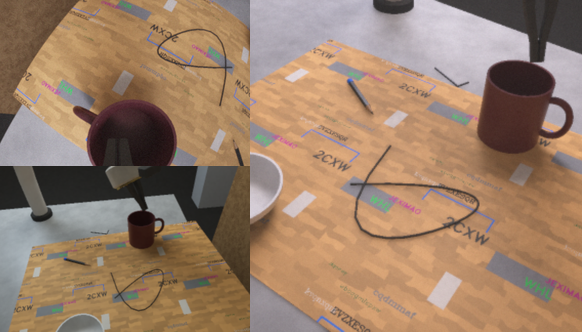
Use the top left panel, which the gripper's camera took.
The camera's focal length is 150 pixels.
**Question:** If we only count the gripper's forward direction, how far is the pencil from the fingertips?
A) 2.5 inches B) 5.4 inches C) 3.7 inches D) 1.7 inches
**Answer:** D) 1.7 inches

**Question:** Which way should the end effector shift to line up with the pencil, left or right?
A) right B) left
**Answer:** A) right

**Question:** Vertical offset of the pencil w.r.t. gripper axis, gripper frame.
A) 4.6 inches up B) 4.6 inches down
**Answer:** B) 4.6 inches down

